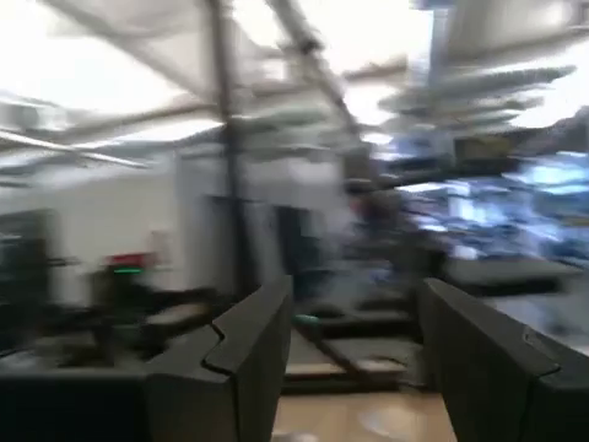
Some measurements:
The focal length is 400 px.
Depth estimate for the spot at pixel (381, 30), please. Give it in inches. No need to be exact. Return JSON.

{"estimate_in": 155}

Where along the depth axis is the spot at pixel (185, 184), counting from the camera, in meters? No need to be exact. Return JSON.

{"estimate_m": 5.07}

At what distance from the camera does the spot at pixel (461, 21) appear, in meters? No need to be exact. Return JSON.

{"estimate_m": 3.75}

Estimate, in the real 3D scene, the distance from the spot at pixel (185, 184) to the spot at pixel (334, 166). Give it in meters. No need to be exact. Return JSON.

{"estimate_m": 1.86}

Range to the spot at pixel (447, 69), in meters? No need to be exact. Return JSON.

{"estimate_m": 4.21}

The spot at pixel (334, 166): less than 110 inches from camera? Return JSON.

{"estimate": false}

